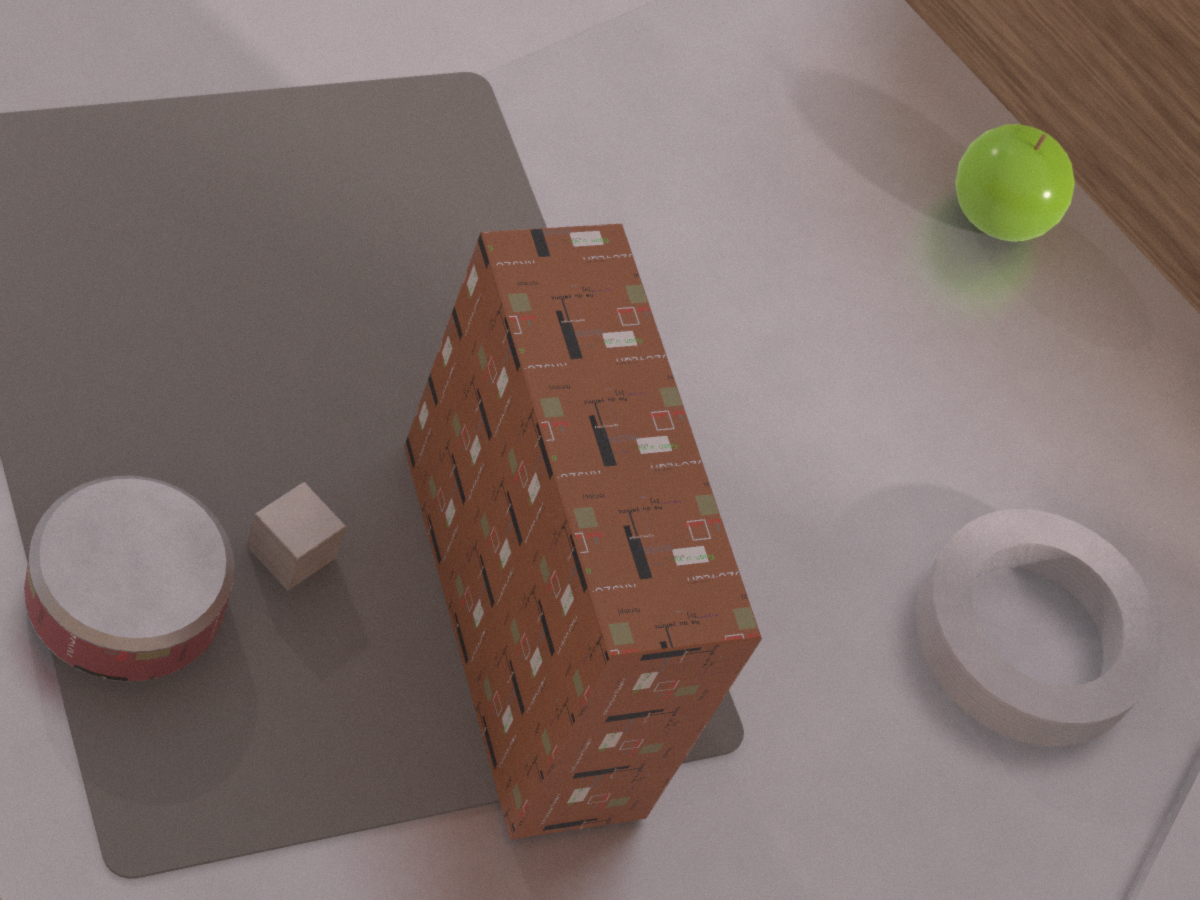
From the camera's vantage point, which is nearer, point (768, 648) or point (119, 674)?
point (119, 674)

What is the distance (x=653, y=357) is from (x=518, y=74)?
13.30 inches

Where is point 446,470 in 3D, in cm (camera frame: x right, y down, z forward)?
(-6.7, 0.9, 109.3)

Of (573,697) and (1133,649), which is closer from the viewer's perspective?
(573,697)

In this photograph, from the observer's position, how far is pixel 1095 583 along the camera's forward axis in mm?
1193

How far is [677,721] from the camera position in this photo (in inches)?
39.18

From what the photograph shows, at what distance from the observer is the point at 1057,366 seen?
128.6cm

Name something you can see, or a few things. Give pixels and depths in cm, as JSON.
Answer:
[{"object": "box", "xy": [574, 531], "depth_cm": 95.2}, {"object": "cube", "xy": [295, 536], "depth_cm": 107.8}]

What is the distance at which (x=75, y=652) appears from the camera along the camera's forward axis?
103.3 centimetres

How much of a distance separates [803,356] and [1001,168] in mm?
148

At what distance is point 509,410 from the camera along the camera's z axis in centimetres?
100.7

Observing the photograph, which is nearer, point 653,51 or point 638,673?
point 638,673

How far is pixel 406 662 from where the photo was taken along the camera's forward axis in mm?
1091

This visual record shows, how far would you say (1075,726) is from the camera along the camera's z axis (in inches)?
44.92

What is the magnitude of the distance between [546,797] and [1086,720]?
0.27 metres

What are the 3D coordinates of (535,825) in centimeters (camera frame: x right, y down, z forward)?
(-2.7, 15.7, 105.0)

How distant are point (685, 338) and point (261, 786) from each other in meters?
0.33

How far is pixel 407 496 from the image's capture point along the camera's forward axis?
44.79 inches
